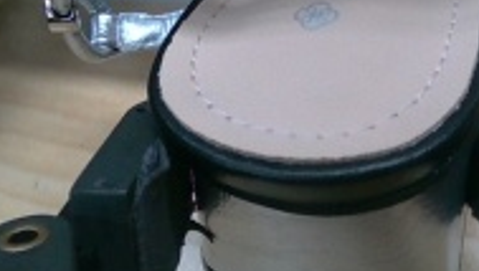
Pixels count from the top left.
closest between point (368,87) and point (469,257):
point (368,87)
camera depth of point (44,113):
7.5 inches
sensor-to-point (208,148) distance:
2.9 inches
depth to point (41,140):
7.2 inches
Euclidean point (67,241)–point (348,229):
1.4 inches
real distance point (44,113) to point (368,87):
5.6 inches
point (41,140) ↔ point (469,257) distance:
5.2 inches
